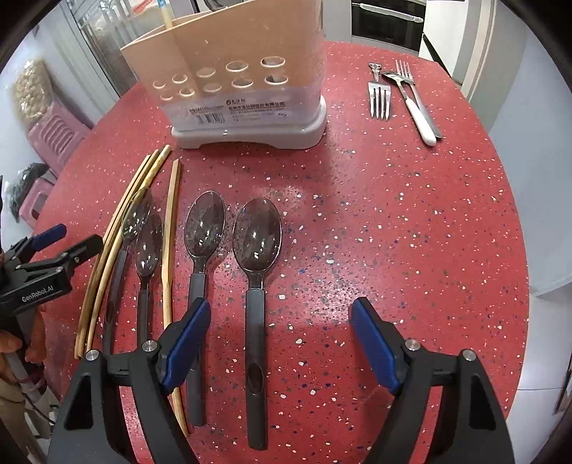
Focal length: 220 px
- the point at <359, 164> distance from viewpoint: 16.5 cm
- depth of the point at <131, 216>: 16.3 cm
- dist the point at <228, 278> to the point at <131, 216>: 11.1 cm
